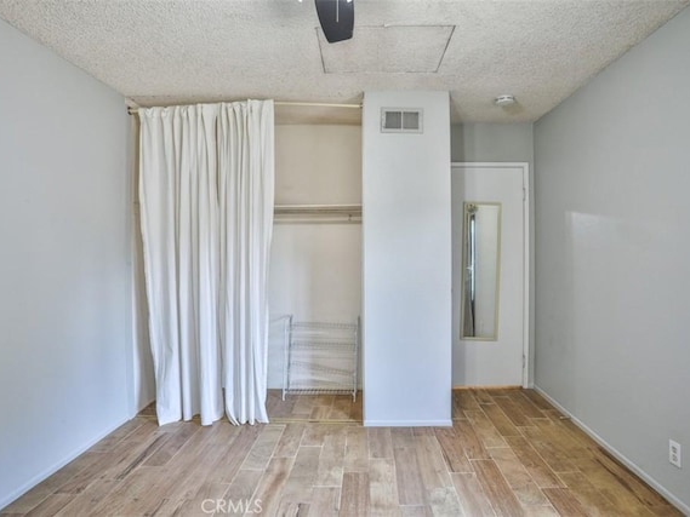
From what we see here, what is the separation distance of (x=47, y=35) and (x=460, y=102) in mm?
2765

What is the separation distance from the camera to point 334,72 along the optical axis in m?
2.40

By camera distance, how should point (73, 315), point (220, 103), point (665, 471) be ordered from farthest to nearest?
point (220, 103)
point (73, 315)
point (665, 471)

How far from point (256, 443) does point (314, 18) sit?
2676 mm

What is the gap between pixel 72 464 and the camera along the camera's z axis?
7.53 ft

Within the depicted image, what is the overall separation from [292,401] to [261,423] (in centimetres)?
44

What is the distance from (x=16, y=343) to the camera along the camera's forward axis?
2.00m

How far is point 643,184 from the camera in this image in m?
1.96

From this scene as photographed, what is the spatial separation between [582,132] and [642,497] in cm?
233

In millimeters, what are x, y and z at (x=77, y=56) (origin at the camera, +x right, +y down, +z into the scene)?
(-1692, -1282, 2294)

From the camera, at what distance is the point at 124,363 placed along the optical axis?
9.30ft

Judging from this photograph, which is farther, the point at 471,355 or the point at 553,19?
the point at 471,355

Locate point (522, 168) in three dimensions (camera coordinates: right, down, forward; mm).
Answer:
(1704, -861, 3319)

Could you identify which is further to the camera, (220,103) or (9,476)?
(220,103)

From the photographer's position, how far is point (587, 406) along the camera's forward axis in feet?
8.17

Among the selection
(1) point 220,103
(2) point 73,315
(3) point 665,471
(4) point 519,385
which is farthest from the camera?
(4) point 519,385

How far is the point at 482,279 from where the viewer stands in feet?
11.0

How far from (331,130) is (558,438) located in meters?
3.13

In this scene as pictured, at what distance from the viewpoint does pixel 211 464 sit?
225 cm

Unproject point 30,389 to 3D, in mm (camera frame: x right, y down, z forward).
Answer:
(-1789, 748, 2078)

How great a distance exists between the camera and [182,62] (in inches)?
91.3

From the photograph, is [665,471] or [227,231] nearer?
[665,471]

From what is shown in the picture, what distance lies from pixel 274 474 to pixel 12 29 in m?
2.91
